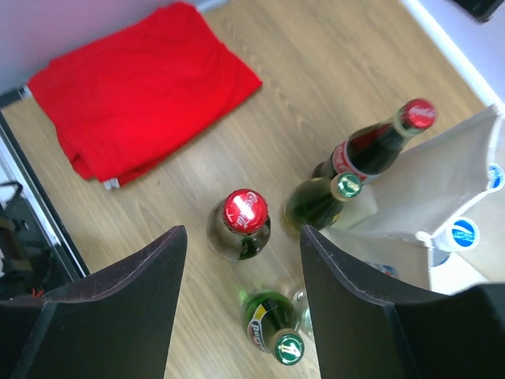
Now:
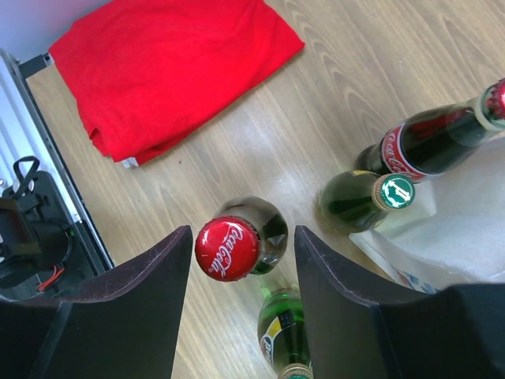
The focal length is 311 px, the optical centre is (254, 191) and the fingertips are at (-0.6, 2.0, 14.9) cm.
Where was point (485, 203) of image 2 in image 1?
[411, 195]
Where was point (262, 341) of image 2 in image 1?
[249, 326]
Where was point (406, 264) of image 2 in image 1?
[357, 247]
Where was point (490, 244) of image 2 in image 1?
[418, 218]
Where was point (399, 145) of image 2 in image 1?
[346, 154]
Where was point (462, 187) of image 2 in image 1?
[393, 187]
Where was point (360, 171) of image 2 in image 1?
[318, 178]
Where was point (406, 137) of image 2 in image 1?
[350, 148]
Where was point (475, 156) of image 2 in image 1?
[399, 160]
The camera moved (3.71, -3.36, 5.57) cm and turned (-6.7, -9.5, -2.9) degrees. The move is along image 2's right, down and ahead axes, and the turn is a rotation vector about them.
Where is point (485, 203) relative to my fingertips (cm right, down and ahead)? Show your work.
Same point in image 1: (411, 195)
Lens distortion: small
Corrected for the turn = (411, 195) rotated by (6.7, 9.5, 2.9) degrees = (484, 167)
Disparity in y = 167 - 203 = -36 px
Pixels from centre = 167 - 191 = -24 px
Depth = (focal length × move down - pixels from centre × move ahead) / disparity = (311 × (-3.36) - (-24) × 5.57) / (-36) = (-1044.96 - (-133.68)) / (-36) = -911.28 / (-36) = 25.3 cm
Right of the camera ≈ 19.1 cm
Down from the camera ≈ 1.0 cm
Offset = (right, down, depth) - fingertips = (19.1, 1.0, 25.3) - (-0.6, 2.0, 14.9) = (19.7, -1.0, 10.4) cm
Between the fingers? no
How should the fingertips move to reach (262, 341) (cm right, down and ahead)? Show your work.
Same point in image 1: (249, 326)
Lens distortion: small
Corrected for the turn = (249, 326) rotated by (6.7, 9.5, 2.9) degrees = (294, 287)
Disparity in y = 287 - 341 = -54 px
Pixels from centre = 287 - 191 = 96 px
Depth = (focal length × move down - pixels from centre × move ahead) / disparity = (311 × (-3.36) - 96 × 5.57) / (-54) = (-1044.96 - 534.72) / (-54) = -1579.68 / (-54) = 29.3 cm
Right of the camera ≈ 0.7 cm
Down from the camera ≈ 14.3 cm
Offset = (right, down, depth) - fingertips = (0.7, 14.3, 29.3) - (-0.6, 2.0, 14.9) = (1.3, 12.3, 14.4) cm
Between the fingers? no
